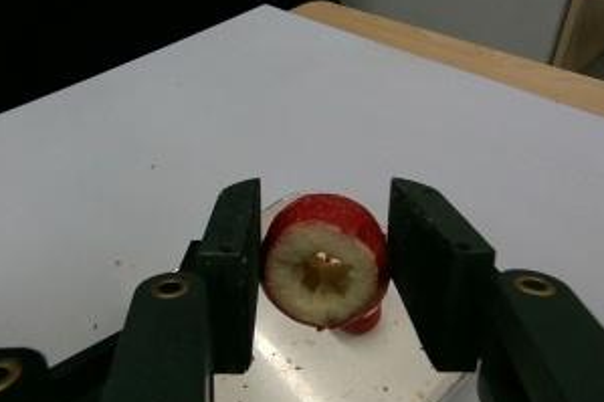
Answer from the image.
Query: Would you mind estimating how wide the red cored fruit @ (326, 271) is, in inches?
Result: The red cored fruit @ (326, 271): about 0.9 inches.
